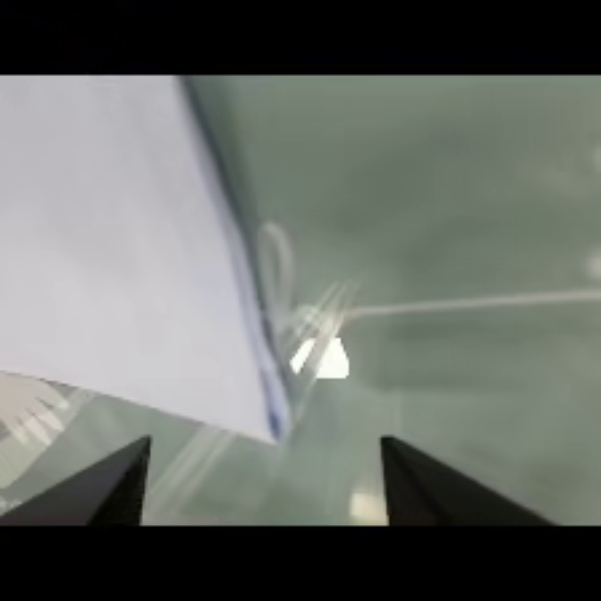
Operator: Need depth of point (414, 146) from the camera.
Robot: 0.144 metres
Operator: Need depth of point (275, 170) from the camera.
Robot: 0.165 metres
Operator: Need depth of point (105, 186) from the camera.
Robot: 0.196 metres
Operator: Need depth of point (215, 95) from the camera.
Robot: 0.161 metres
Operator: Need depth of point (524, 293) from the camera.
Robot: 0.153 metres
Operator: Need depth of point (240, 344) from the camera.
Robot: 0.211 metres
